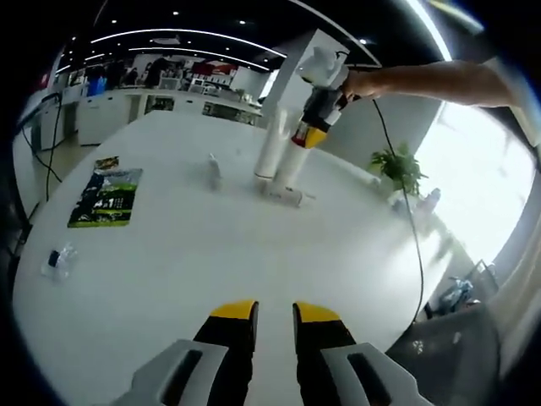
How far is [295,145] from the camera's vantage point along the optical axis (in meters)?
0.34

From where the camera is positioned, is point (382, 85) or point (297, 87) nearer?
point (382, 85)

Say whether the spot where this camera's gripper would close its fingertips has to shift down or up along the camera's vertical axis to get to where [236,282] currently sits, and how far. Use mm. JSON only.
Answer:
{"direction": "down", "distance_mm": 21}

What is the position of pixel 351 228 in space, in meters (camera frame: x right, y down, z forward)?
(0.183, 0.019, 0.418)

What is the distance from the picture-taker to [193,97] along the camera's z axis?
1630 millimetres

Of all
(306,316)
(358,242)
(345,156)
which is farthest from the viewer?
(345,156)

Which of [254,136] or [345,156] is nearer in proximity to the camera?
[254,136]

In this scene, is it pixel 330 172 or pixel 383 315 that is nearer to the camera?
pixel 383 315

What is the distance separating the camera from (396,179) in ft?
2.73

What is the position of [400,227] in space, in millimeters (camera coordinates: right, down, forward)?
(525, 28, 635)

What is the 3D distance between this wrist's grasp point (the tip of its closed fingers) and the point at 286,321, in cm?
8.3

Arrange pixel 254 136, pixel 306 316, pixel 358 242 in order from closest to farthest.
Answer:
pixel 306 316 → pixel 358 242 → pixel 254 136

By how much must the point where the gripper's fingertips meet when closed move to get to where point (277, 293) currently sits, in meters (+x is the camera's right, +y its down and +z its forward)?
(0.003, 0.037, 0.081)

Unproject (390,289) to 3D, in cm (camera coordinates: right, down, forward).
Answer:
(23.2, 13.9, 29.2)

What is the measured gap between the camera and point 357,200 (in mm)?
618

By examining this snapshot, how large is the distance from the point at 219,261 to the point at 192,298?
60mm

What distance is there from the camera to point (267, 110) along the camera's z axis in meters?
2.42

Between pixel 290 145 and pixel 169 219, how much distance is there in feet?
0.87

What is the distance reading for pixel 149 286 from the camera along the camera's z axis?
0.14 m

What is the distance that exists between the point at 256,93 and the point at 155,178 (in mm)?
6437

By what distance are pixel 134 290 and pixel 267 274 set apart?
0.16 metres

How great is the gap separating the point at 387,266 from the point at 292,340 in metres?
0.31

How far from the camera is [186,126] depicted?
57.2 centimetres

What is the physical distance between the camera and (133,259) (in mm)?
152

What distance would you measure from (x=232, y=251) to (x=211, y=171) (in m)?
0.17

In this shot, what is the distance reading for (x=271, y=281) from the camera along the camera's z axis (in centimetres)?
21.6

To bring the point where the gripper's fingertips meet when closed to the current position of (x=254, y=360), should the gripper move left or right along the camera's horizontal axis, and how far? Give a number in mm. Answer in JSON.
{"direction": "left", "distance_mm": 19}
